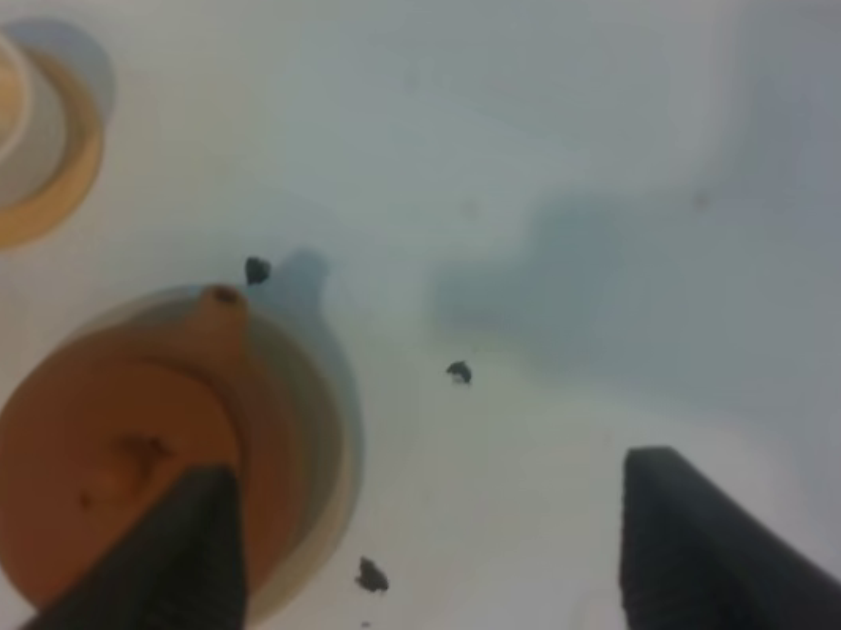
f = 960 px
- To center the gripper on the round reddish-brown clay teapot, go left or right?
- left
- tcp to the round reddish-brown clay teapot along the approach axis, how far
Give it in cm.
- Around 11.5 cm to go.
